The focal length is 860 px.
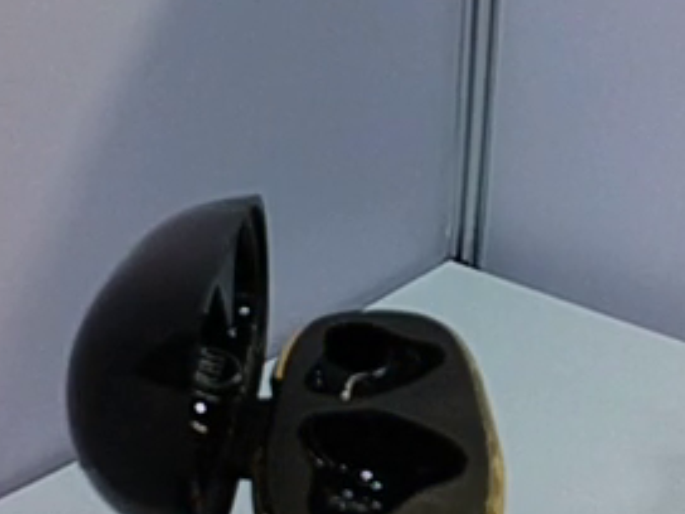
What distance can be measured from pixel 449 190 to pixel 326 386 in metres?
0.922

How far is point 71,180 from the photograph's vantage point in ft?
1.958

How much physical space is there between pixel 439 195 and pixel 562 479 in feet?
1.369

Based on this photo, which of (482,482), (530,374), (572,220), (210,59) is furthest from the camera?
(572,220)

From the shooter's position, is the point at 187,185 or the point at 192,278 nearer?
the point at 192,278

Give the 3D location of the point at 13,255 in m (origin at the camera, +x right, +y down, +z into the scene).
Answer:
(-0.232, 0.004, 0.579)

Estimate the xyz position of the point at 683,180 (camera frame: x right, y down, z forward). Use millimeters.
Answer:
(355, -73, 841)

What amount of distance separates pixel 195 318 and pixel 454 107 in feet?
2.951

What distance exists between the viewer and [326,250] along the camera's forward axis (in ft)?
2.800

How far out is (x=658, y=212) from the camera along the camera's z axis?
874 mm

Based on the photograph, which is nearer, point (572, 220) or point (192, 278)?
point (192, 278)

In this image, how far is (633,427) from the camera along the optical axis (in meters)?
0.717

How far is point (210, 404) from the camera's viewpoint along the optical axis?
83mm

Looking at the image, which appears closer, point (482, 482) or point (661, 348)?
point (482, 482)

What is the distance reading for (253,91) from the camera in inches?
27.96

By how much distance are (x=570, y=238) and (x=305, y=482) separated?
3.019 feet

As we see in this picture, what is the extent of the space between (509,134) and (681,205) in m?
0.220

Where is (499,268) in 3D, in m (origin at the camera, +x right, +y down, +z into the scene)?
(0.192, 0.015, 1.041)

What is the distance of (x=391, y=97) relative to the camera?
859 mm

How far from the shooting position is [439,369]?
0.310 feet

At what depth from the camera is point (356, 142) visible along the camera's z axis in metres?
0.836

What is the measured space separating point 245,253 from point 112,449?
0.092 feet

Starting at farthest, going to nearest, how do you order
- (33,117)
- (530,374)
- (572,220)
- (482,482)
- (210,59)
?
(572,220) → (530,374) → (210,59) → (33,117) → (482,482)
